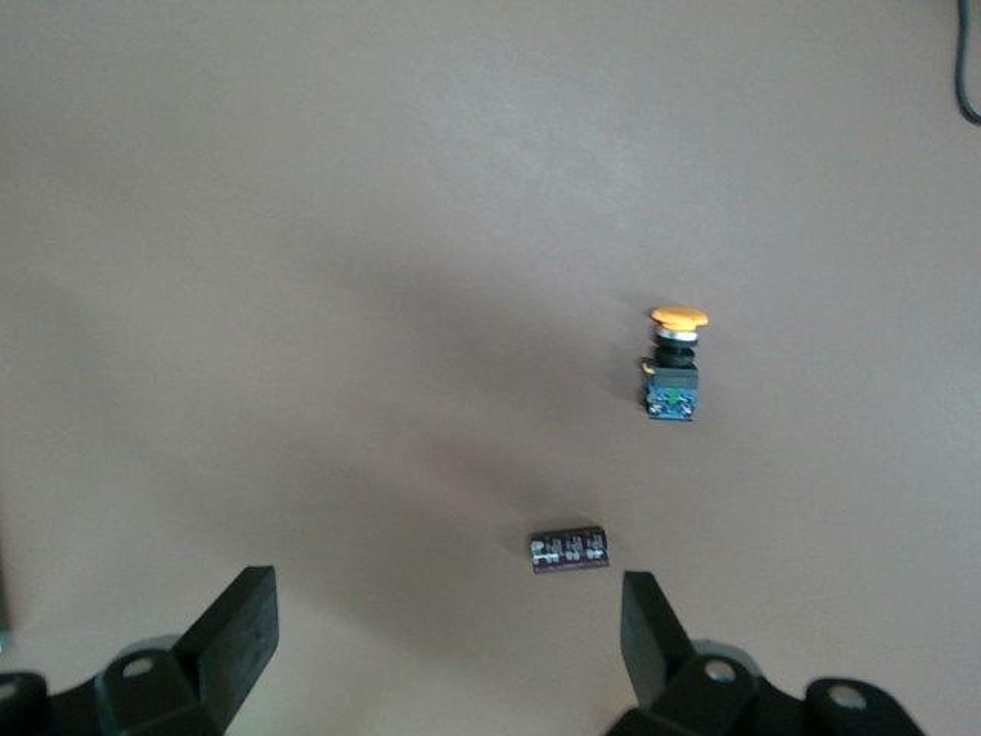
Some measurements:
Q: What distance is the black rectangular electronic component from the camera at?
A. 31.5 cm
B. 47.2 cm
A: B.
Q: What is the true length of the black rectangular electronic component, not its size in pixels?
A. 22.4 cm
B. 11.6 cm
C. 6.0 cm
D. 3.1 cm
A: C.
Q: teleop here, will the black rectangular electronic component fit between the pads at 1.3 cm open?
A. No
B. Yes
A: A.
